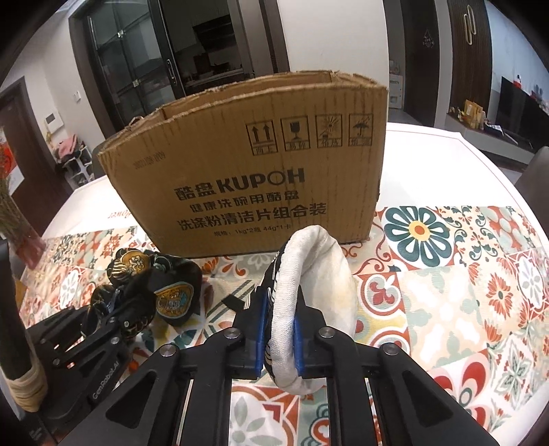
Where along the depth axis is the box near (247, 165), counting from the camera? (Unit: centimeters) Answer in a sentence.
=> The depth is 13.8 centimeters.
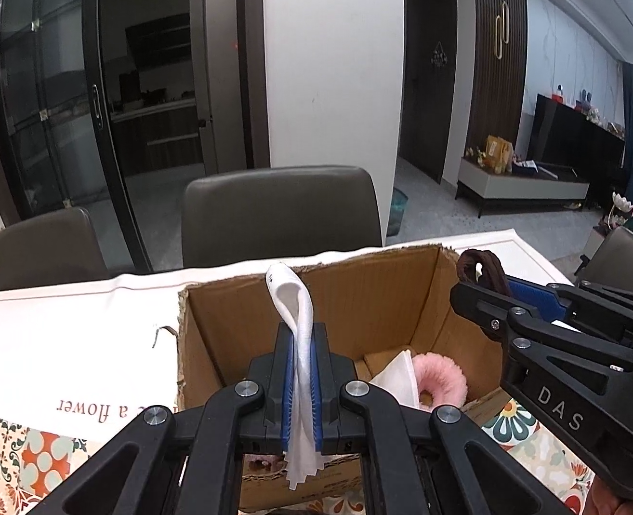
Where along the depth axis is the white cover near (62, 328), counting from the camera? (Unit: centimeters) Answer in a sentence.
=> The depth is 33.0 centimeters.
